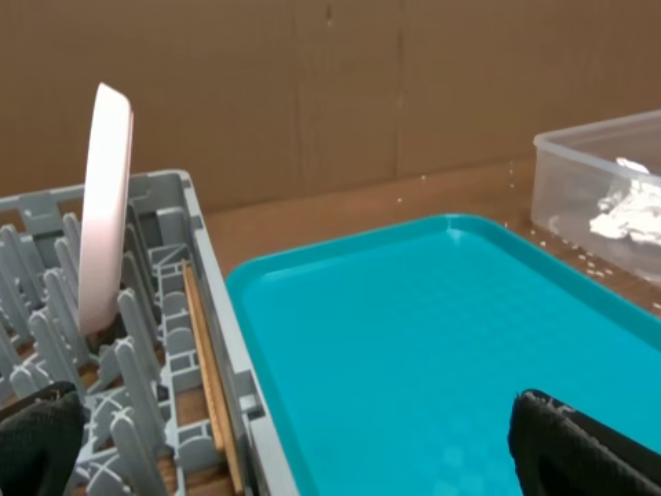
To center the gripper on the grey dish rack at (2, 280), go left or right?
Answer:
left
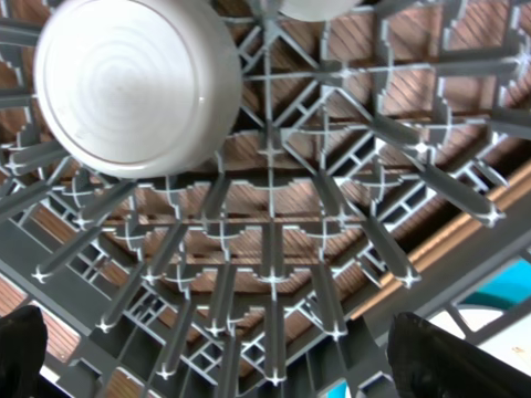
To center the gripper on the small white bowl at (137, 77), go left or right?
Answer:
left
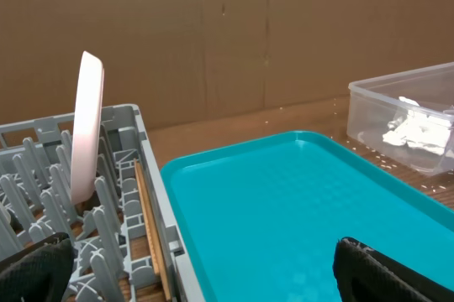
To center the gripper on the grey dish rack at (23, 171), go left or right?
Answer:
left
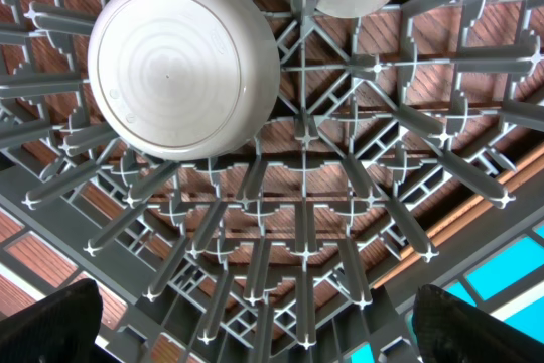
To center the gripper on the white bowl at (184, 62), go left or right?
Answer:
left
